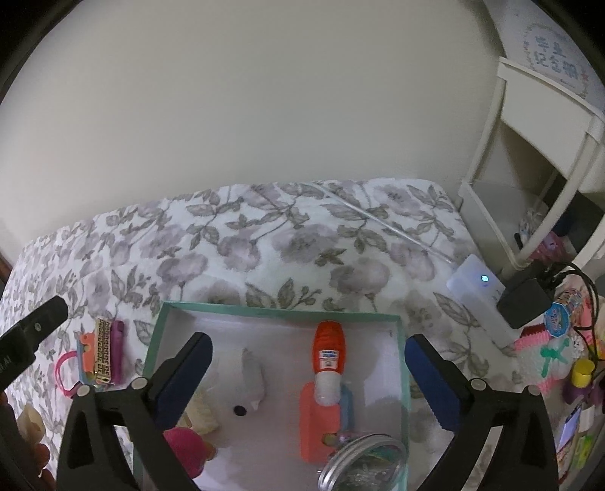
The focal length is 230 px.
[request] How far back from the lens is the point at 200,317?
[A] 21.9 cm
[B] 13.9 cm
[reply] A
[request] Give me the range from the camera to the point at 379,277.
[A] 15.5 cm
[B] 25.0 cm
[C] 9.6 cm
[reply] B
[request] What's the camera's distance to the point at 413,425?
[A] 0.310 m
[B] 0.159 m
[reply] B
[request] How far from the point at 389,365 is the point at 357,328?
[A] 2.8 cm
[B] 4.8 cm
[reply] B
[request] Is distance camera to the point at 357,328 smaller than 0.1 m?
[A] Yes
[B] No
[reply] B
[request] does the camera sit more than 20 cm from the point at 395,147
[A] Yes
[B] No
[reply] A
